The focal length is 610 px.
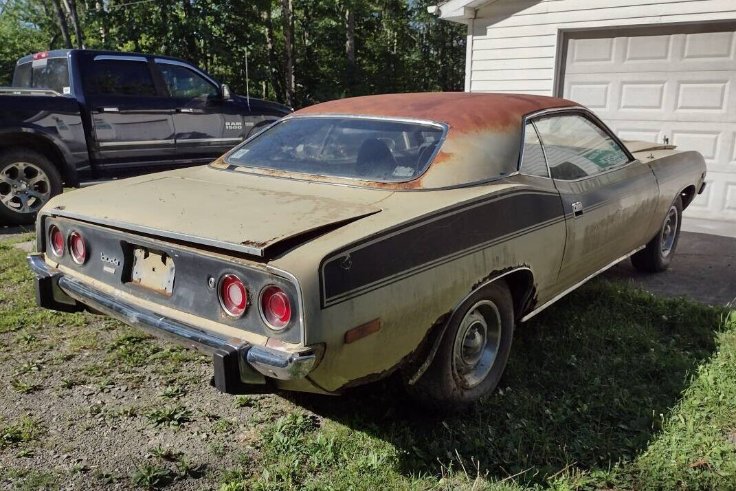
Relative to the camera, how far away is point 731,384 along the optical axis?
3.21 metres

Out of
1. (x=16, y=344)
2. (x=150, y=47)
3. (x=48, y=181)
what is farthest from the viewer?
(x=150, y=47)

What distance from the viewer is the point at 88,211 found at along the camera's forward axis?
292 cm

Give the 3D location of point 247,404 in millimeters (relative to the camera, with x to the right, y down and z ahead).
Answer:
(-605, 796, 3076)

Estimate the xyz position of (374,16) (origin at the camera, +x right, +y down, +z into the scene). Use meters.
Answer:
(0.30, -10.15, 27.22)

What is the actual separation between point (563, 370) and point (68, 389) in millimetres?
2639

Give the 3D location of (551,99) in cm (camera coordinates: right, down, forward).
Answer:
(119, -95, 399)

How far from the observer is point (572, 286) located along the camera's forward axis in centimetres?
379

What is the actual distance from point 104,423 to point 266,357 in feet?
3.93

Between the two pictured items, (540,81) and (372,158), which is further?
(540,81)

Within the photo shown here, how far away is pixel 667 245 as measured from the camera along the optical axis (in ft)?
17.9

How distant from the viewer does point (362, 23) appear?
86.4ft

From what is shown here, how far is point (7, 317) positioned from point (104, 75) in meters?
4.24

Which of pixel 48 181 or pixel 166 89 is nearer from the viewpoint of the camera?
pixel 48 181

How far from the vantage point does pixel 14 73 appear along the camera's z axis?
8.30m

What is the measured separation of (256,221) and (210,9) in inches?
698

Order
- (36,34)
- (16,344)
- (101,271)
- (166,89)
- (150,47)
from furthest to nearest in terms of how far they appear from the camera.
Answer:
1. (36,34)
2. (150,47)
3. (166,89)
4. (16,344)
5. (101,271)

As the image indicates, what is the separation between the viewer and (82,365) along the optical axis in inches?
136

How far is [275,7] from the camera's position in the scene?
23.5 m

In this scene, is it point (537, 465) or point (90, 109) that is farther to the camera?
point (90, 109)

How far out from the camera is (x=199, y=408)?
119 inches

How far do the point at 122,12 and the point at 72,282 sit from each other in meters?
17.6

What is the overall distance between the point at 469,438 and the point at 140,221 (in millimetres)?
1723
